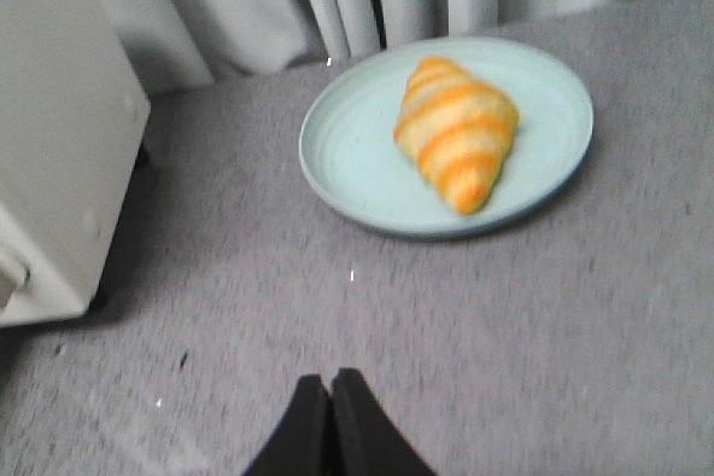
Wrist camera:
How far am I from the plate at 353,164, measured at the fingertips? 33.2 centimetres
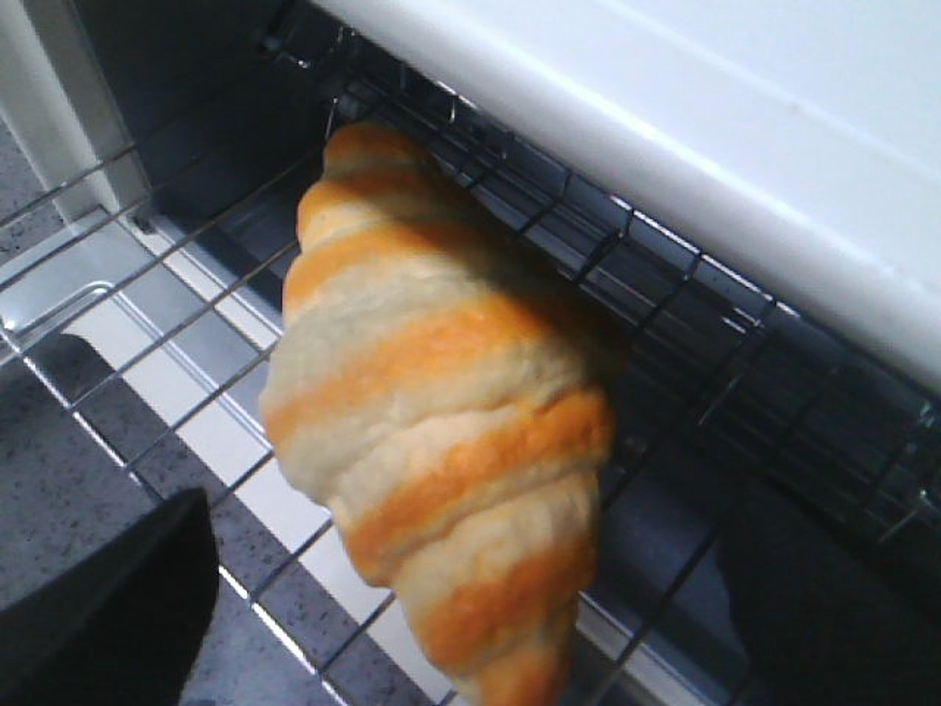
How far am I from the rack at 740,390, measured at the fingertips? 16.0 centimetres
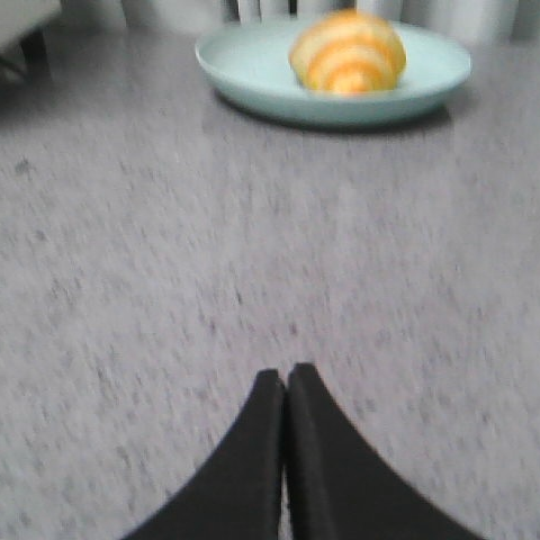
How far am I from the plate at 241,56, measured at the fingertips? 39.6 centimetres
